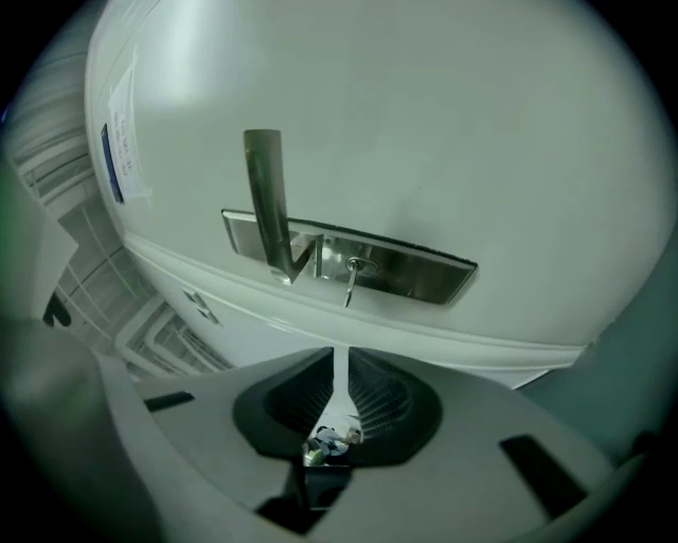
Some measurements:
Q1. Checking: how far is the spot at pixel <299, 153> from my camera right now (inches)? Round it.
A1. 5 inches

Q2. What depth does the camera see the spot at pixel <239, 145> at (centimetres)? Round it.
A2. 13 centimetres

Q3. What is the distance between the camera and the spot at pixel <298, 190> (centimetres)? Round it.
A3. 15 centimetres

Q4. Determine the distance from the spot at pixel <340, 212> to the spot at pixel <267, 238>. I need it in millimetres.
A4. 78 millimetres

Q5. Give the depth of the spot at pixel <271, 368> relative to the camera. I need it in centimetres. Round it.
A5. 7 centimetres

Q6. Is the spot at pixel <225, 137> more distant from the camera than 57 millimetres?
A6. yes

